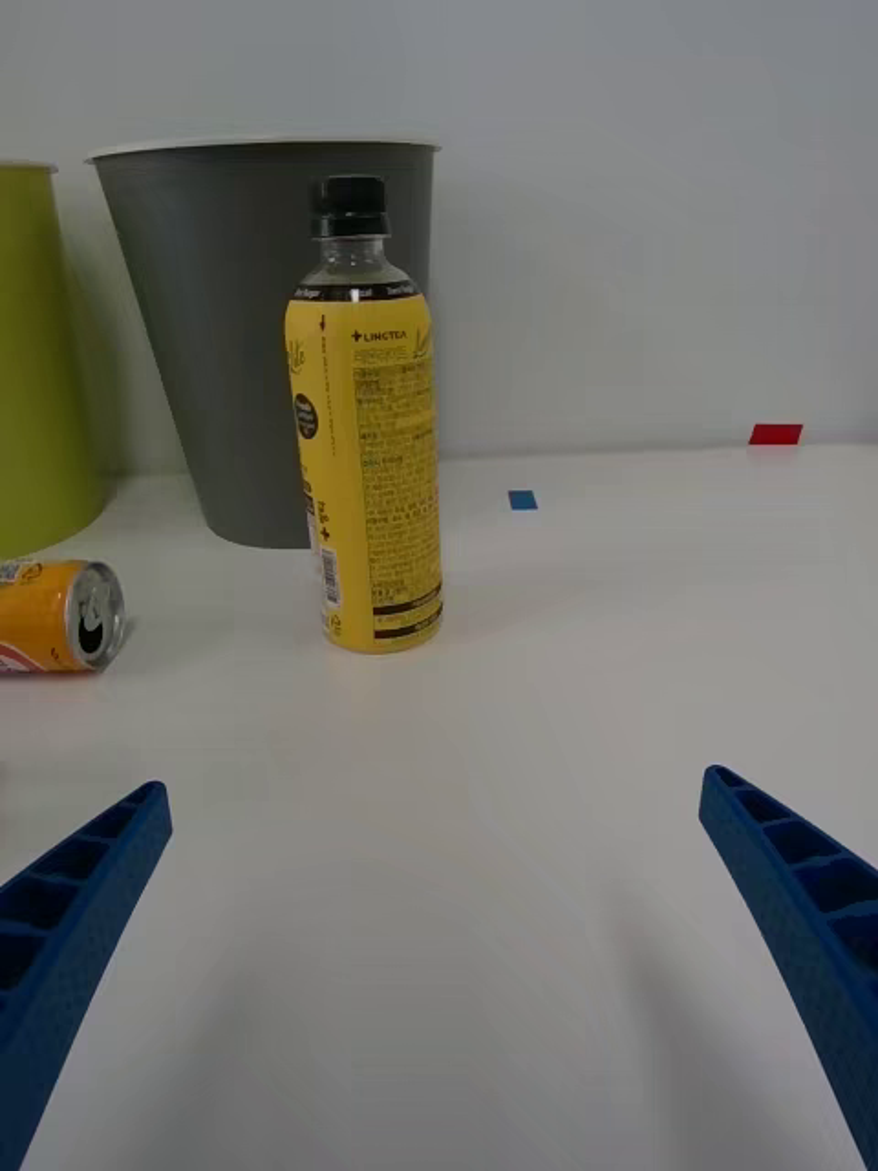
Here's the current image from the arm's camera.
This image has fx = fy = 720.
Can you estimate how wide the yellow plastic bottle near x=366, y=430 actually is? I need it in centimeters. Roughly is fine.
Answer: Roughly 6 cm.
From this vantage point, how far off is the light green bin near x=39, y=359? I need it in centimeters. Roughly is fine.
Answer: Roughly 45 cm.
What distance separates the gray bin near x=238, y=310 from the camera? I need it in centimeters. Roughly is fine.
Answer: Roughly 39 cm.
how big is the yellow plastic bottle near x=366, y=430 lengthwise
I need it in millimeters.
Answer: Roughly 206 mm.
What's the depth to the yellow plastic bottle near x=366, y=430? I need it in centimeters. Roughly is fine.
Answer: Roughly 30 cm.
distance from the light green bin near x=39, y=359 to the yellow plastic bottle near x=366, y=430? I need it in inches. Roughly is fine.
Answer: Roughly 11 in.
